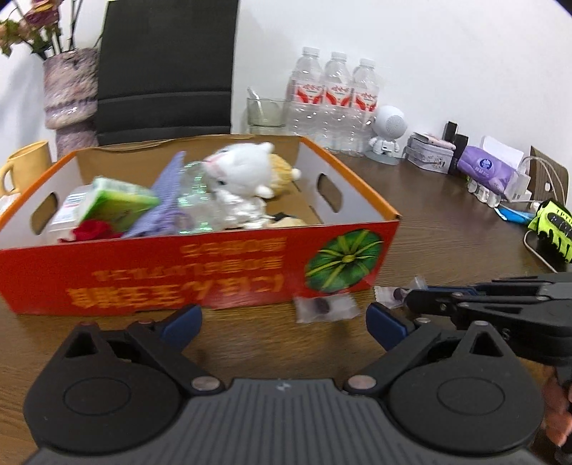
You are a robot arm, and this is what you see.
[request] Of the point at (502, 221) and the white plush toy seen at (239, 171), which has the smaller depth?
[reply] The white plush toy seen at (239, 171) is closer.
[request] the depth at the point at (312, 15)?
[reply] It's about 414mm away.
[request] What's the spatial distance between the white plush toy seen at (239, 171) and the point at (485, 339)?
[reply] About 208mm, straight-line.
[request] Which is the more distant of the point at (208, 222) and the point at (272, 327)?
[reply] The point at (208, 222) is further away.
